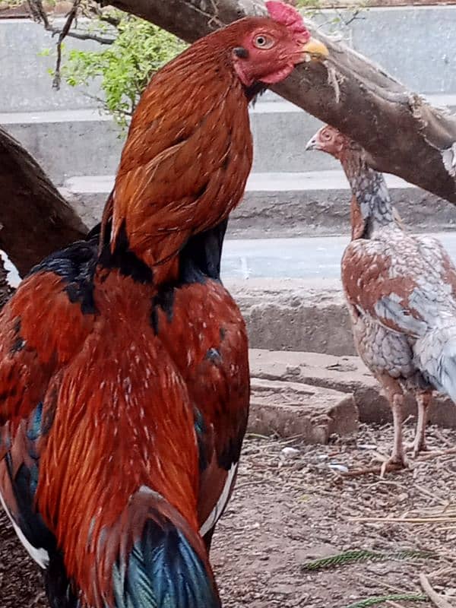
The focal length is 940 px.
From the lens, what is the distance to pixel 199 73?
1.41 m

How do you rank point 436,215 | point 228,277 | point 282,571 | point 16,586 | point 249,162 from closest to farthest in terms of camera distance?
point 249,162, point 16,586, point 282,571, point 228,277, point 436,215

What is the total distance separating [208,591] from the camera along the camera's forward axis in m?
1.21

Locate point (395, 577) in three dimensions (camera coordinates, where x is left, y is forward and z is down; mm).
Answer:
(-409, 2285, 667)

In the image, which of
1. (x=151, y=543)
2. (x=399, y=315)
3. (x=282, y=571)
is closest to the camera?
(x=151, y=543)

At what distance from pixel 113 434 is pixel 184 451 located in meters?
0.11

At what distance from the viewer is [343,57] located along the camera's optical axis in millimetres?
1900

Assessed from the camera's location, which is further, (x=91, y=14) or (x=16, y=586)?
(x=91, y=14)

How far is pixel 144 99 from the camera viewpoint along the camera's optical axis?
4.68 ft

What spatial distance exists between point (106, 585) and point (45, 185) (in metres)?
1.20

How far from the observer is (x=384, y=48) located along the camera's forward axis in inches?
269

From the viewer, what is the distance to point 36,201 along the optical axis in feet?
7.17

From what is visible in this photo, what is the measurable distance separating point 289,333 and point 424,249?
0.98m

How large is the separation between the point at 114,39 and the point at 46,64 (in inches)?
115

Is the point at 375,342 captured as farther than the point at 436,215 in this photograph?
No

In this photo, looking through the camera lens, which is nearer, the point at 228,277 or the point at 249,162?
the point at 249,162

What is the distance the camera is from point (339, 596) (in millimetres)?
2160

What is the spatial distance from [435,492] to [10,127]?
4521 mm

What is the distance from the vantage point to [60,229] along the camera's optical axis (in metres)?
2.22

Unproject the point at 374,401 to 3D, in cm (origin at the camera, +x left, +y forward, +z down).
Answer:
(-55, 351, 37)

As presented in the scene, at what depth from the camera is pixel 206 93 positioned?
4.56ft

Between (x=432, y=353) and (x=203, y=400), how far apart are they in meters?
1.50

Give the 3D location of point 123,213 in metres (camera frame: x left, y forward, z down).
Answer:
(0.16, 1.39, -0.13)
